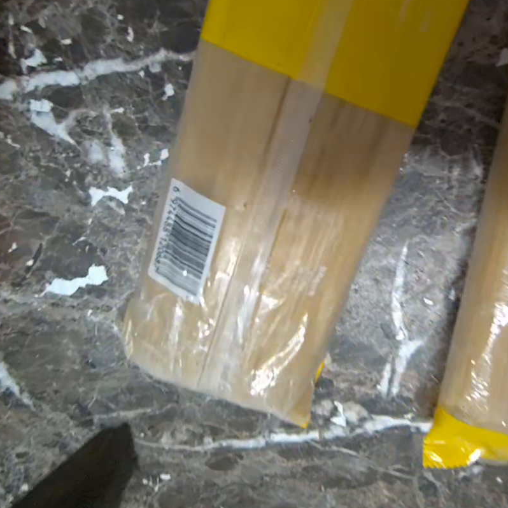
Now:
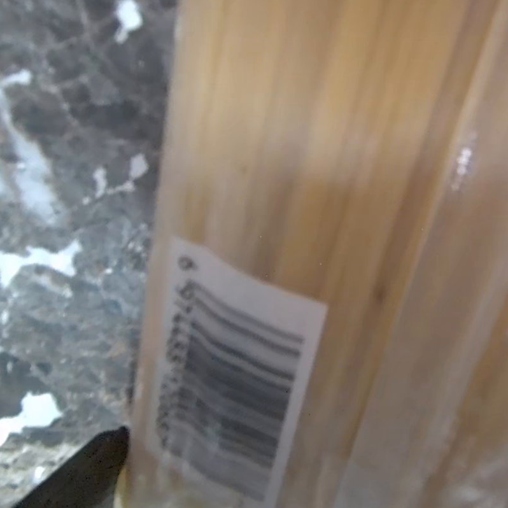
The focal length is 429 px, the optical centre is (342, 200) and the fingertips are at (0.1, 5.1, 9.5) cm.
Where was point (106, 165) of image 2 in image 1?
[150, 152]
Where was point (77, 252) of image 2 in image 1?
[130, 192]
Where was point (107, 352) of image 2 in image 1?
[136, 245]
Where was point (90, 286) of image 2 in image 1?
[133, 209]
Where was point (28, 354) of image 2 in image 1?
[97, 242]
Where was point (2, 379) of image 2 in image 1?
[81, 255]
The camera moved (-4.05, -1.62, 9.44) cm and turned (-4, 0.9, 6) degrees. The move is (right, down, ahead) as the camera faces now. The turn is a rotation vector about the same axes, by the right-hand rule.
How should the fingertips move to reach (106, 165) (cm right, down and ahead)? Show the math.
Same point in image 1: (150, 152)
Lens distortion: small, but non-square pixels can throw off triangulation
Depth ≈ 8.1 cm
Right of the camera = (x - centre x) · depth / focal length = (106 - 342) · 8.1 / 429 = -4.5 cm
Down from the camera = (y - centre y) · depth / focal length = (165 - 200) · 8.1 / 429 = -0.7 cm
Offset = (right, down, depth) - fingertips = (-4.5, -0.7, 8.1) - (0.1, 5.1, 9.5) = (-4.6, -5.8, -1.4) cm
Between the fingers? no
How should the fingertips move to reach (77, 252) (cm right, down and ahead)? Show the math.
Same point in image 1: (130, 192)
Lens distortion: small
With the camera's turn undone = (130, 192) rotated by (4, -0.9, -6) degrees = (120, 185)
Shift in y = 185 - 252 = -67 px
Pixels from centre = 185 - 200 = -15 px
Depth = (focal length · move down - pixels from centre · move ahead) / shift = (429 · (-1.62) - (-15) · 9.44) / (-67) = (-694.98 - (-141.6)) / (-67) = -553.38 / (-67) = 8.3 cm
Right of the camera = (x - centre x) · depth / focal length = (77 - 342) · 8.3 / 429 = -5.1 cm
Down from the camera = (y - centre y) · depth / focal length = (252 - 200) · 8.3 / 429 = 1.0 cm
Offset = (right, down, depth) - fingertips = (-5.1, 1.0, 8.3) - (0.1, 5.1, 9.5) = (-5.2, -4.1, -1.2) cm
Between the fingers? no
